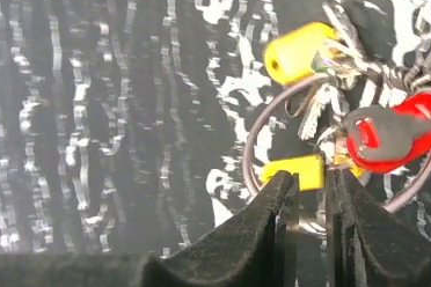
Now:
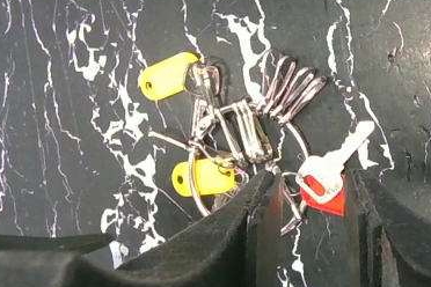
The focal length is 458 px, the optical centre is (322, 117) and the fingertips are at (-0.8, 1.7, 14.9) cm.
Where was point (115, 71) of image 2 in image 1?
[239, 18]
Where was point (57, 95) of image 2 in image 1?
[177, 32]
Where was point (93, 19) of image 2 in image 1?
out of view
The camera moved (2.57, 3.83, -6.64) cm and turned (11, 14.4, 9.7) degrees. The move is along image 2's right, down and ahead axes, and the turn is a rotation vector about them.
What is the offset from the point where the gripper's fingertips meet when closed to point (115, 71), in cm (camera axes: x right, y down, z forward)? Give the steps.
Same point in image 1: (239, 18)
Lens distortion: small
With the camera's turn undone = (239, 18) rotated by (-11, -14.4, -9.7) degrees = (106, 129)
Disparity in y = 129 - 71 = 58 px
Pixels from centre = 129 - 117 = 12 px
Depth = (focal length * move down - pixels from centre * move ahead) / disparity = (458 * 3.83 - 12 * (-6.64)) / 58 = (1754.14 - (-79.68)) / 58 = 1833.82 / 58 = 31.6 cm
Right of the camera ≈ -14.5 cm
Down from the camera ≈ -3.2 cm
From the fingertips = (right, down, depth) - fingertips = (-14.5, -3.2, 31.6) - (-0.8, 1.7, 14.9) = (-13.7, -4.9, 16.7) cm
Between the fingers? no
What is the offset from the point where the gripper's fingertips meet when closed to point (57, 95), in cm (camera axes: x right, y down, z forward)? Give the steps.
Same point in image 1: (177, 32)
Lens distortion: small
With the camera's turn undone = (177, 32) rotated by (-11, -14.4, -9.7) degrees = (33, 155)
Disparity in y = 155 - 95 = 60 px
Pixels from centre = 155 - 117 = 38 px
Depth = (focal length * move down - pixels from centre * move ahead) / disparity = (458 * 3.83 - 38 * (-6.64)) / 60 = (1754.14 - (-252.32)) / 60 = 2006.46 / 60 = 33.4 cm
Right of the camera ≈ -19.7 cm
Down from the camera ≈ -1.6 cm
From the fingertips = (right, down, depth) - fingertips = (-19.7, -1.6, 33.4) - (-0.8, 1.7, 14.9) = (-18.9, -3.3, 18.5) cm
Between the fingers? no
